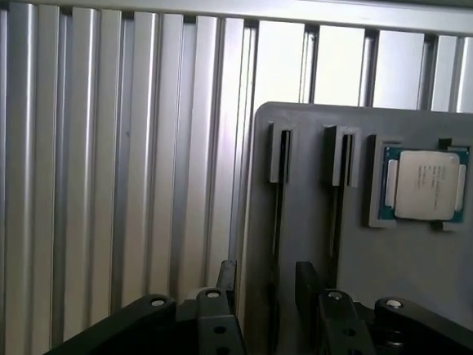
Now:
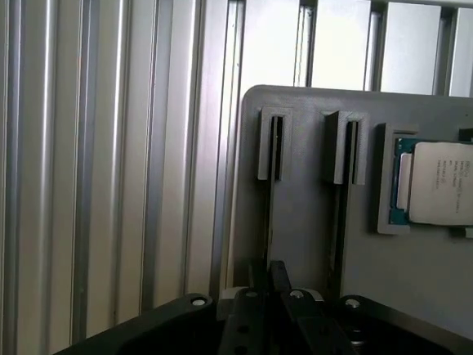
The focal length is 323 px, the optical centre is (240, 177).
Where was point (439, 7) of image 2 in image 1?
[422, 35]
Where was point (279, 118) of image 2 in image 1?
[289, 131]
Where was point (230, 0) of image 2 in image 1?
[245, 28]
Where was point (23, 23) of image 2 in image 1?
[69, 48]
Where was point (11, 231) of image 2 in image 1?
[59, 225]
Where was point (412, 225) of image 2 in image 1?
[398, 220]
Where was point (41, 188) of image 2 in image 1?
[84, 188]
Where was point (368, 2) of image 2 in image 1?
[363, 30]
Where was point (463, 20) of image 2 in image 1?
[443, 45]
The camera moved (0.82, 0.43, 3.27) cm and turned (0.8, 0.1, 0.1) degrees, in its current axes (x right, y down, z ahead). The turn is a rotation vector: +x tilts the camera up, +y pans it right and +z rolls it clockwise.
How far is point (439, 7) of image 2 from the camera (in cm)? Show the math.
In image 1: (422, 35)
Lens distortion: small
Without the rotation = (422, 35) rotated by (-0.8, -0.1, -0.1) degrees = (420, 40)
Parallax in y = 40 - 7 = 33 px
Pixels from centre = 40 - 177 = -137 px
Depth = (focal length · move down - pixels from centre · move ahead) / parallax = (323 · 0.43 - (-137) · 3.27) / 33 = (138.89 - (-447.99)) / 33 = 586.88 / 33 = 17.8 cm
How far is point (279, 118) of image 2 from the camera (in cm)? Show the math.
In image 1: (289, 131)
Lens distortion: small
Without the rotation = (289, 131) rotated by (-0.8, -0.1, -0.1) degrees = (288, 136)
Parallax in y = 136 - 118 = 18 px
Pixels from centre = 136 - 177 = -41 px
Depth = (focal length · move down - pixels from centre · move ahead) / parallax = (323 · 0.43 - (-41) · 3.27) / 18 = (138.89 - (-134.07)) / 18 = 272.96 / 18 = 15.2 cm
